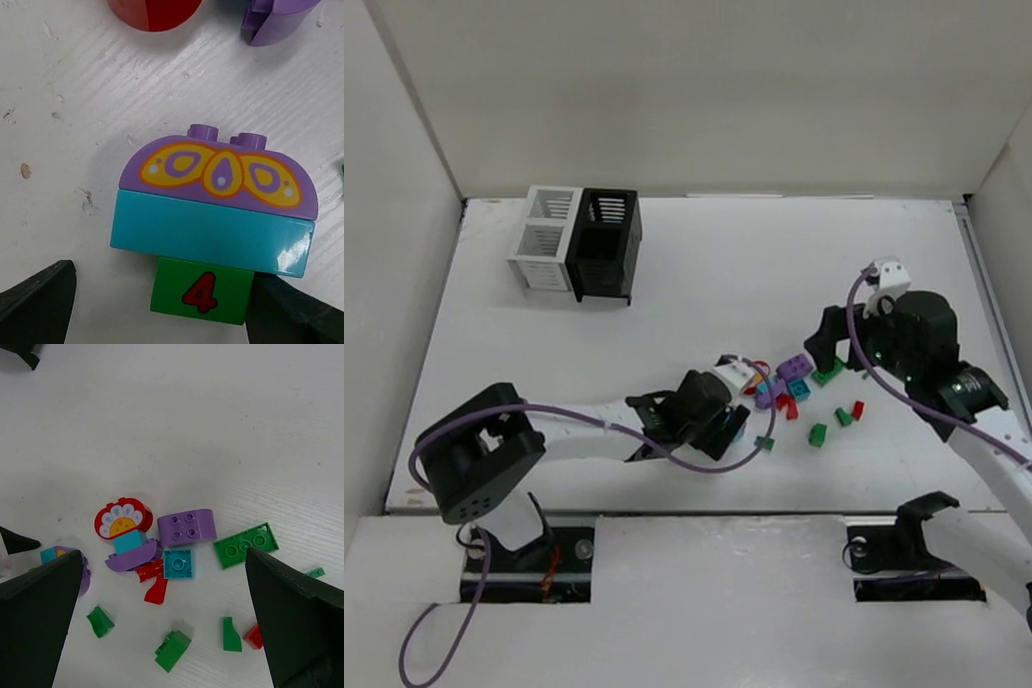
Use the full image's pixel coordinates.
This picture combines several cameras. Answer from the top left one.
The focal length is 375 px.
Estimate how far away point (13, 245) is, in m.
0.152
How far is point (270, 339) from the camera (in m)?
0.107
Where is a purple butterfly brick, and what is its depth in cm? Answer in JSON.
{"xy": [222, 172], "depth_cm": 11.3}
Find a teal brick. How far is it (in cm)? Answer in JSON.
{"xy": [209, 232], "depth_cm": 11.5}
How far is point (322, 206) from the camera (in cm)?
14.9
